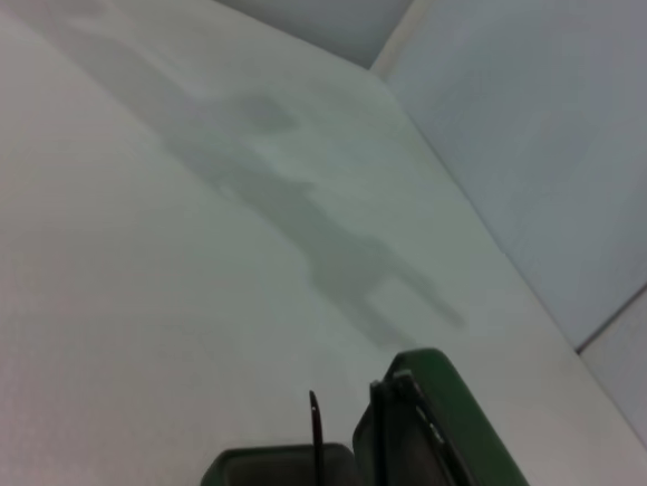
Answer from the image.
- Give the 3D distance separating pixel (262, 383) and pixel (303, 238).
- About 11.9 cm.
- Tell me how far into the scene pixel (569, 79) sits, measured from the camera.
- About 50.5 cm.
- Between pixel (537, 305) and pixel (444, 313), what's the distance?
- About 11.2 cm.
